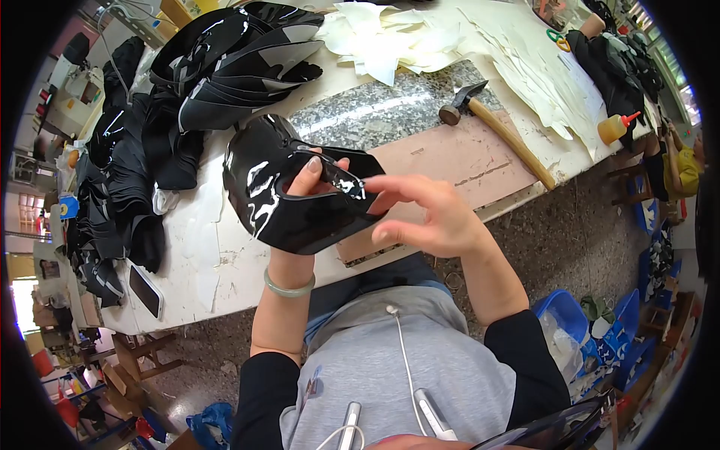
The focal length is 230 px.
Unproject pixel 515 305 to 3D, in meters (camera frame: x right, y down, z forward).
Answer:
(0.221, 0.116, 0.261)

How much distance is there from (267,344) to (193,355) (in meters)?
1.447

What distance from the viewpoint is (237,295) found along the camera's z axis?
0.372 m

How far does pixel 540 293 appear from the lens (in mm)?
988

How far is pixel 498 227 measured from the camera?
1.028 metres

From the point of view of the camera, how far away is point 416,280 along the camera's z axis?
44.1 cm

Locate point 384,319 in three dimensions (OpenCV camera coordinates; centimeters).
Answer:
(3.8, 15.4, 35.1)

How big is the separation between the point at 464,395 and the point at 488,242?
165mm

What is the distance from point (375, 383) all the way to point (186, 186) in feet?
1.616

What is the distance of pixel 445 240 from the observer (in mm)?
207

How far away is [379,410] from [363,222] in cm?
20.6

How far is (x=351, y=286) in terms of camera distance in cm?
47.9

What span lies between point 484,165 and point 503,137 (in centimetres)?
6.6

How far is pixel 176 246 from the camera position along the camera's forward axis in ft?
1.276

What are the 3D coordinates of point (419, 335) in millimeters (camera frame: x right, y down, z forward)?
(78, 147, 275)

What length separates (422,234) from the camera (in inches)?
8.23

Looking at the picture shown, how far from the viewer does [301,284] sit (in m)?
0.279
